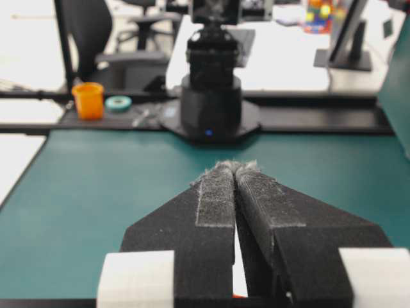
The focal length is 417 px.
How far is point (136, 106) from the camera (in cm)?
92.3
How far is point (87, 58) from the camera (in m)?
1.518
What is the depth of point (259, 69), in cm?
118.9
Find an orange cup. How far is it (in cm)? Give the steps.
Position in the image: (88, 100)
Endpoints: (87, 82), (87, 120)
Size in pixels = 120 - 82 = 38 px
True size: about 8.2 cm
Depth = focal length * true size / size in pixels = 417 * 8.2 / 38 = 90.0 cm
